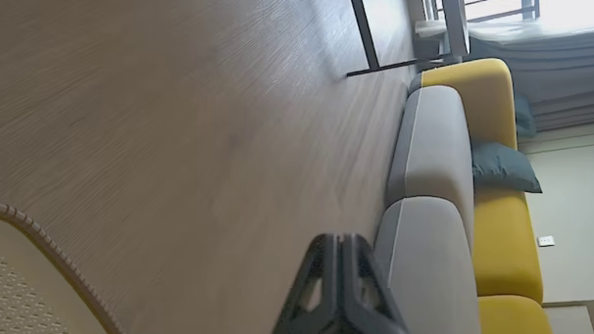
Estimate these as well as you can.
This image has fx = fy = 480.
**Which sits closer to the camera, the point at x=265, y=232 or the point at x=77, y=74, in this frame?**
the point at x=77, y=74

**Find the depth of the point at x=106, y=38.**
approximately 71.7 cm

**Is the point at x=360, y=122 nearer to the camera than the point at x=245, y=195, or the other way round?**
the point at x=245, y=195

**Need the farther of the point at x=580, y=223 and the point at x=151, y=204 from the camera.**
the point at x=580, y=223

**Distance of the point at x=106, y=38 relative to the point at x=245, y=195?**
approximately 40.3 cm

